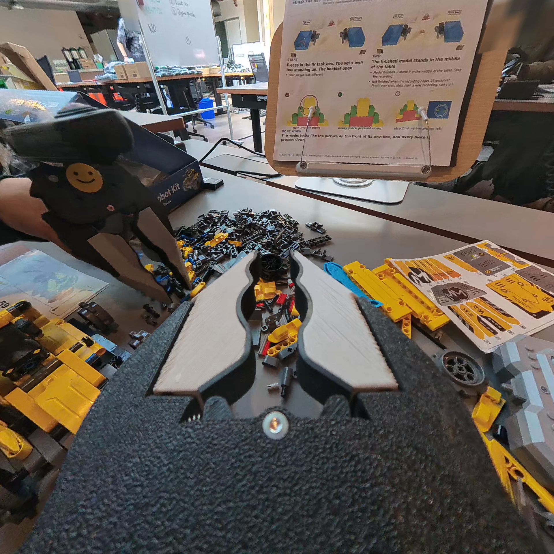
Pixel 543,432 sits 14.3 cm from the camera.
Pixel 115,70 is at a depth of 260.7 cm.
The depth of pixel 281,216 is 40.5 cm.
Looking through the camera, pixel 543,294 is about 26.3 cm away.
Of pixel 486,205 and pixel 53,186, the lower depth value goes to pixel 53,186.
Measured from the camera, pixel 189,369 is 6.8 cm away.
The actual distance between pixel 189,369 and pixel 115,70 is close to 389.0 cm.
